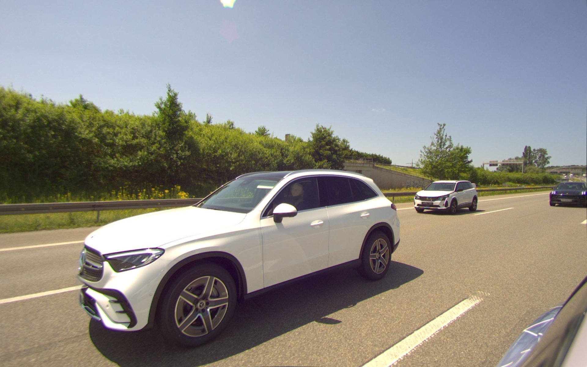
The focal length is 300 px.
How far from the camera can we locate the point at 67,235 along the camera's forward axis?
8252mm

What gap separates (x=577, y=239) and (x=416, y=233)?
3917 millimetres

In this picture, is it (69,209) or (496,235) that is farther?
(69,209)

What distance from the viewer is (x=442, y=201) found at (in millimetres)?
14443

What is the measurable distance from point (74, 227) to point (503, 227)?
45.3ft

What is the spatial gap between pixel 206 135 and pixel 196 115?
9.81 metres

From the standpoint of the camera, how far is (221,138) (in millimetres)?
24312

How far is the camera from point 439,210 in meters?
16.0

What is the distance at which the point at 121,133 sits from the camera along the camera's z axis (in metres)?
19.4

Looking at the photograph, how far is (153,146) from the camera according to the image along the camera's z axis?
19.6m

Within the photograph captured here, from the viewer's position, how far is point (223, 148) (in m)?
24.3

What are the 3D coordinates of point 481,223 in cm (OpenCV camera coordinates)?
(694, 150, 1100)

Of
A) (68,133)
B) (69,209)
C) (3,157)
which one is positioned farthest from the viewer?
(68,133)

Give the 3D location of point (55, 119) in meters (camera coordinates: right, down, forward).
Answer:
(-13.45, -3.38, 17.46)

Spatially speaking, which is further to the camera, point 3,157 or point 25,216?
point 3,157

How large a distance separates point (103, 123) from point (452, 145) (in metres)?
45.6

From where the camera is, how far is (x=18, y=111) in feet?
53.1

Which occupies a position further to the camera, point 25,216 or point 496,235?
point 25,216

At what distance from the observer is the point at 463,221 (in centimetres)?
1148

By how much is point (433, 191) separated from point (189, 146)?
16.3m

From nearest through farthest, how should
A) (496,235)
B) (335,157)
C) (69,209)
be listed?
(496,235) < (69,209) < (335,157)

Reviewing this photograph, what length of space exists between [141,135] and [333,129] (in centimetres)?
1963

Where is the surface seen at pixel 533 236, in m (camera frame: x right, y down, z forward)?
(6.54, 1.47, 8.14)
